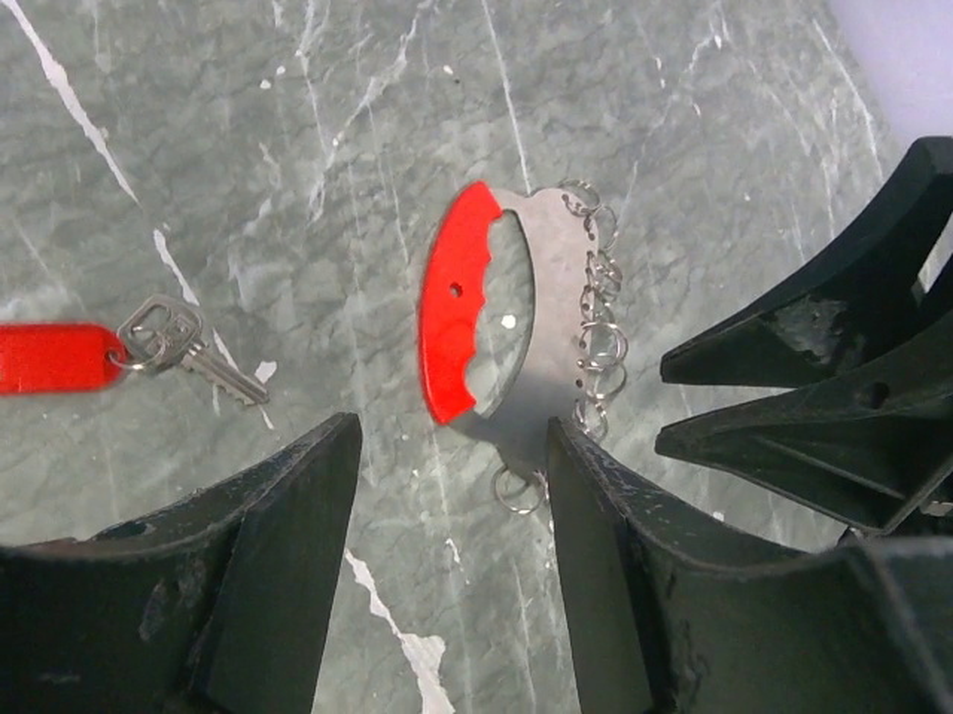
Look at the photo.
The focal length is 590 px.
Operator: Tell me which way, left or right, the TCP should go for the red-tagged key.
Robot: left
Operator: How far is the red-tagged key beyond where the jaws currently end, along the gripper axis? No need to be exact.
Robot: 3 cm
